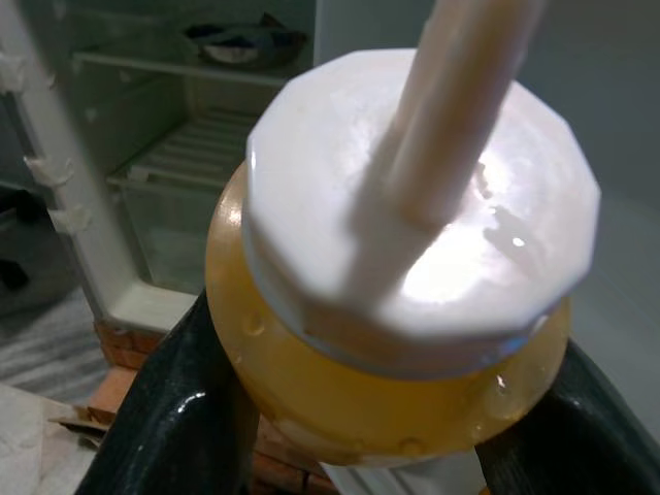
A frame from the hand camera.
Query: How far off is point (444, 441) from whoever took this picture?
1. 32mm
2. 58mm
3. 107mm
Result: 2.
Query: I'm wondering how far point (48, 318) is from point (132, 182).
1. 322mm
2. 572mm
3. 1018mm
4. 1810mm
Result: 2.
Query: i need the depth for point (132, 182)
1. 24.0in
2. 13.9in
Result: 1.
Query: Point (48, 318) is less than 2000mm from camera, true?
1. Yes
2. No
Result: 1.
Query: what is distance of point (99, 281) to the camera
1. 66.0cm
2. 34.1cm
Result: 1.
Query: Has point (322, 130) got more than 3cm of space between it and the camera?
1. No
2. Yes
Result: 2.
